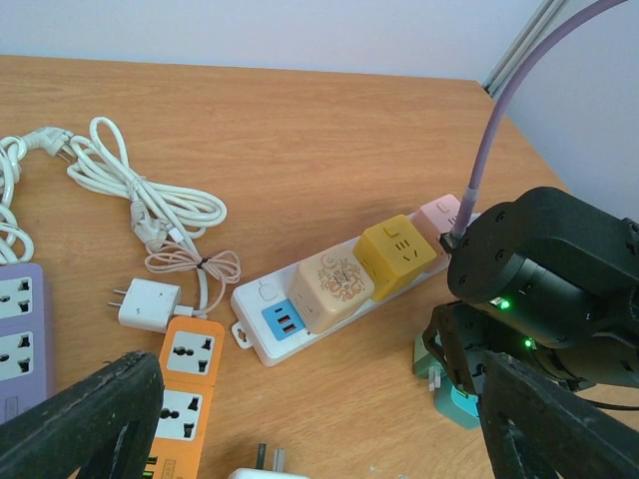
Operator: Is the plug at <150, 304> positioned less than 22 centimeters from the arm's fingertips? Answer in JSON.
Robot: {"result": false}
